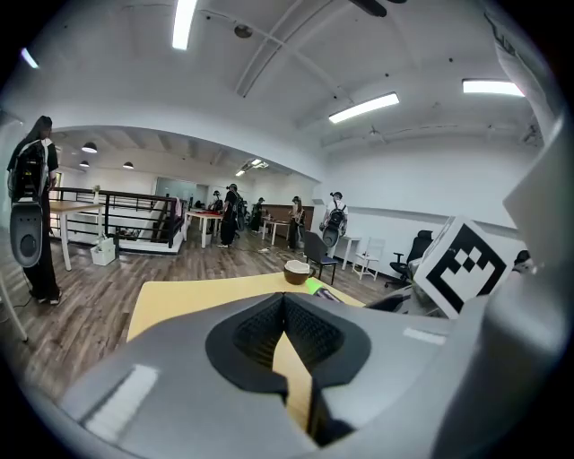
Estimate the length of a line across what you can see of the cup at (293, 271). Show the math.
Real span ≈ 10.2 cm
Edges: (284, 269), (310, 277)
Apparent span = √((310 - 284)² + (277 - 269)²) = 27 px
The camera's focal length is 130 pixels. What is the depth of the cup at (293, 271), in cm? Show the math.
Depth = focal length · real span / apparent span = 130 · 10.2 / 27 = 49.1 cm
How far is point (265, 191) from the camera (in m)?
6.410
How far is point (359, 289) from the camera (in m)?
2.128
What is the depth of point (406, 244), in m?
2.438
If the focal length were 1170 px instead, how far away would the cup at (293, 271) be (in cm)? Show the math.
Depth = focal length · real span / apparent span = 1170 · 10.2 / 27 = 442.0 cm
